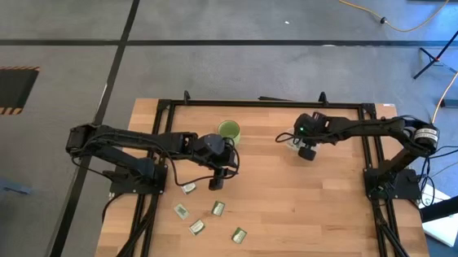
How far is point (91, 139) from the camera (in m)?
0.720
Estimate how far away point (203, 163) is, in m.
0.811
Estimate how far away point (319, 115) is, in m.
0.993
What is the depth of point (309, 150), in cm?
98.8
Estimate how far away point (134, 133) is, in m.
0.709
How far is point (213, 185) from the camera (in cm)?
82.2
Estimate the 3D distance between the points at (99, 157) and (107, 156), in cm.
2.4
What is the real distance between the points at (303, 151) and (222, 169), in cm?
32.5
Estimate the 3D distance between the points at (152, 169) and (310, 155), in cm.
57.9
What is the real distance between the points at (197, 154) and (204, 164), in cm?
5.0
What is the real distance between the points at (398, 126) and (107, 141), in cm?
76.9
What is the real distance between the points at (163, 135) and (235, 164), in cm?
27.3
